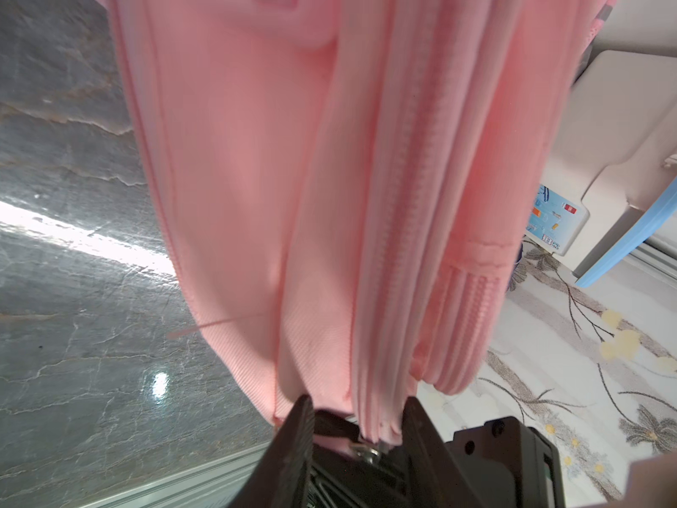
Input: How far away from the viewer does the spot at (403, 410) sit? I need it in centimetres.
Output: 9.1 cm
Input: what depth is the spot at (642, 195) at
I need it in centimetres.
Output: 31.2 cm
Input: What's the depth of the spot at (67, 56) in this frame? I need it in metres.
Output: 0.101 m
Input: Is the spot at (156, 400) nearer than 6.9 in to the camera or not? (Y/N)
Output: N
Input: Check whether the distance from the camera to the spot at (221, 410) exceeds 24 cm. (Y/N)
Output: Y
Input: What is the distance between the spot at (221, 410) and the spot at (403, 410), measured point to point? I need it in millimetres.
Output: 277 mm
